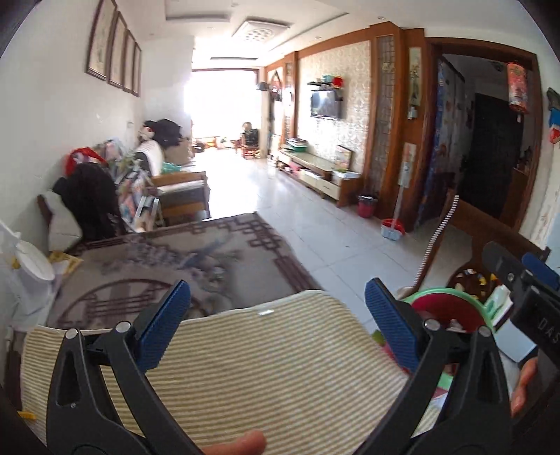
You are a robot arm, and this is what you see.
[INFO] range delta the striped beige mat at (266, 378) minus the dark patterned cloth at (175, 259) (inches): -9.9
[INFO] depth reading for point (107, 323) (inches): 11.9
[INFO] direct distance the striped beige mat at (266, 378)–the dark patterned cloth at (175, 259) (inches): 15.1
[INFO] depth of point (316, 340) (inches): 12.9
